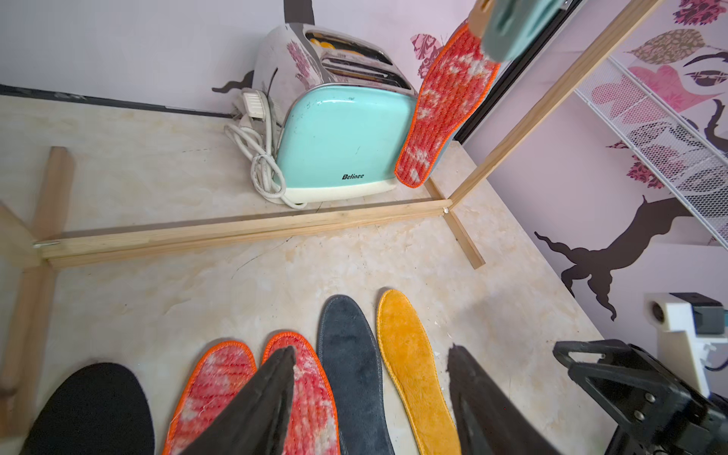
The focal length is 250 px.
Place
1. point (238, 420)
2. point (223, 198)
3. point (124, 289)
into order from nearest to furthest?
point (238, 420), point (124, 289), point (223, 198)

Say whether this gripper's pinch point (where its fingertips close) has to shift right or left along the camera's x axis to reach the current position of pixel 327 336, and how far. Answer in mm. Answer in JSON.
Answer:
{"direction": "left", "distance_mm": 49}

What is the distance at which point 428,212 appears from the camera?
540 millimetres

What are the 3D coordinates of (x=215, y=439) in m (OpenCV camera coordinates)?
(-0.036, 0.049, 0.060)

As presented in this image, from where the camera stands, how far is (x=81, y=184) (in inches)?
11.78

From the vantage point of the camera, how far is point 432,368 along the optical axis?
0.36 m

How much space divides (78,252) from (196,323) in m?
0.12

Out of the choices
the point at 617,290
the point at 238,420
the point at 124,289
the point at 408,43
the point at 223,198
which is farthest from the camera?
the point at 617,290

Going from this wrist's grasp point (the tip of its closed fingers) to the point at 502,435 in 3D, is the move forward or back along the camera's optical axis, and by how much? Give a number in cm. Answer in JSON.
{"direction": "back", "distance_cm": 3.6}

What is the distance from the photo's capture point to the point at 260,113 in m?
0.34

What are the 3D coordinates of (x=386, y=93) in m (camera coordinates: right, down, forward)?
(0.026, -0.160, 0.348)

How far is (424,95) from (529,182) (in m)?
0.59

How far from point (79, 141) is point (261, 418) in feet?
1.46

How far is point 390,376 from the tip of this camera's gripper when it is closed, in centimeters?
28.1

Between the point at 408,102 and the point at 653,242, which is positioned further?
the point at 653,242

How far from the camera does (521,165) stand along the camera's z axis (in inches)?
30.50

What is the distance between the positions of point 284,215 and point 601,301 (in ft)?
2.65

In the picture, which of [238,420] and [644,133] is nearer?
[238,420]

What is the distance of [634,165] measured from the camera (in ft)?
1.89

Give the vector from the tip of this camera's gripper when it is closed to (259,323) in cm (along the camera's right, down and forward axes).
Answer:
(-12.8, 6.7, 20.6)

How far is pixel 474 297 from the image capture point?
19.06 inches

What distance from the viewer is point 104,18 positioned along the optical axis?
334 millimetres

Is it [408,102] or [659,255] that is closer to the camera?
[408,102]

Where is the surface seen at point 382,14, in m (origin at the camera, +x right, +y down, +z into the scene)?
(0.029, -0.364, 0.484)

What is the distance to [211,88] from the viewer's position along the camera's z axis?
451mm

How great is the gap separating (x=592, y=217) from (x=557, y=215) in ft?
0.25

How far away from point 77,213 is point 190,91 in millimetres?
255
